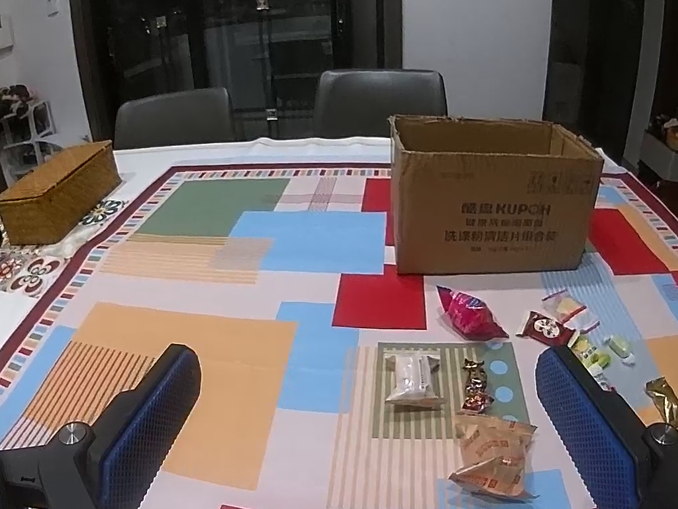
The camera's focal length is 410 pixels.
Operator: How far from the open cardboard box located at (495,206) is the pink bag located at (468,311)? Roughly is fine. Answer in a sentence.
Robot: The 3D distance between the pink bag and the open cardboard box comes to 5 in.
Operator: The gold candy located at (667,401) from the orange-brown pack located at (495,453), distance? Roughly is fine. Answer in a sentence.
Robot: Measured in 3D, the distance from the gold candy to the orange-brown pack is 8 in.
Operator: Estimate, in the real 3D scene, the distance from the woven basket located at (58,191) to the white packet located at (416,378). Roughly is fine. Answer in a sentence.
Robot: The white packet lies at a distance from the woven basket of about 26 in.
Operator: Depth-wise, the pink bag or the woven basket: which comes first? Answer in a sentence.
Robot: Comparing the pink bag and the woven basket, the smaller distance from the camera belongs to the pink bag.
